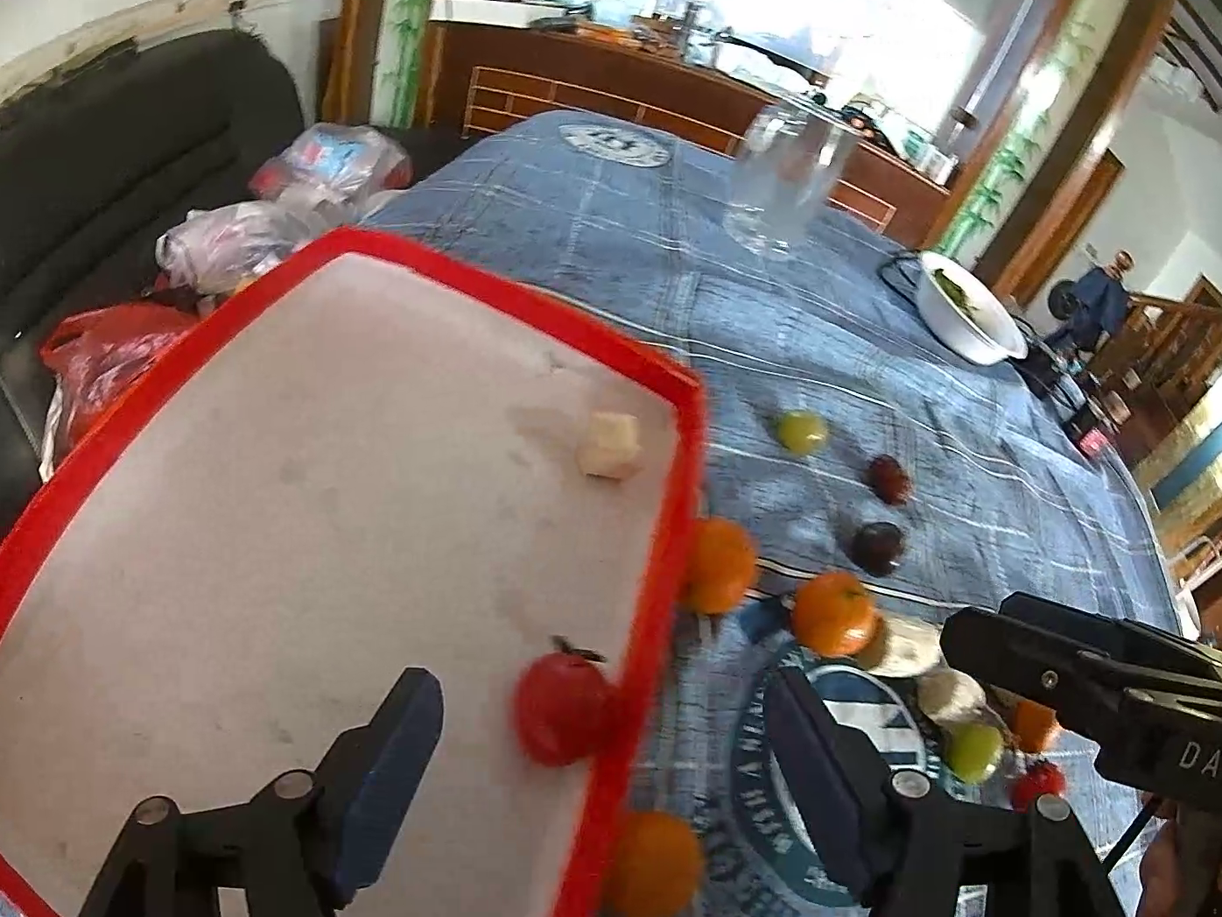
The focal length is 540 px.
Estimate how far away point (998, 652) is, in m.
0.118
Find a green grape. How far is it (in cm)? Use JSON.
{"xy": [976, 747], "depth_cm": 18.4}
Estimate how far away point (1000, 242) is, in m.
0.959
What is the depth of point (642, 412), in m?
0.249
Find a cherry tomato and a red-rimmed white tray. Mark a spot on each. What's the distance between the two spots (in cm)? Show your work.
Cherry tomato: pixel (567, 711), depth: about 14.3 cm
Red-rimmed white tray: pixel (339, 490), depth: about 17.7 cm
Difference in the image plane: about 10.6 cm
Depth difference = 17.7 - 14.3 = 3.4 cm
Straight-line distance = sqrt(difference in the image plane^2 + depth difference^2) = sqrt(10.6^2 + 3.4^2) = 11.1 cm
